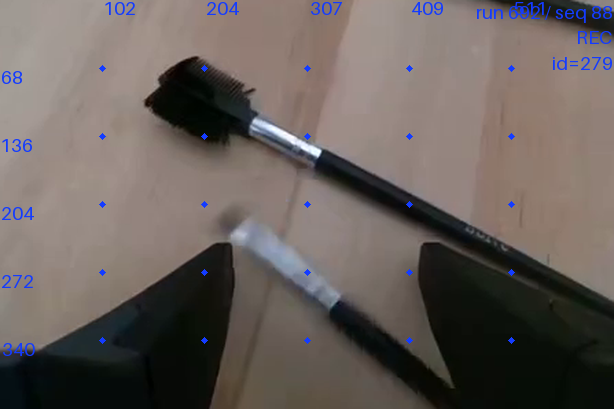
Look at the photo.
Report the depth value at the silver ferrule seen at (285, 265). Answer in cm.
11.9 centimeters.
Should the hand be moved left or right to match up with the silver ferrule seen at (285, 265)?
Left.
